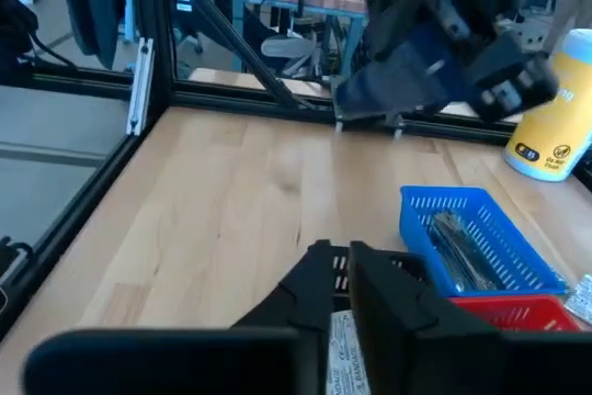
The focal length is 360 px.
- lateral correction for the blue basket at pixel column 524, row 272 (mm; count left as positive): -208
- fingertip distance (the red basket at pixel column 516, row 313) (mm): 281
- Gripper-view vertical move to the blue basket at pixel column 524, row 272: down
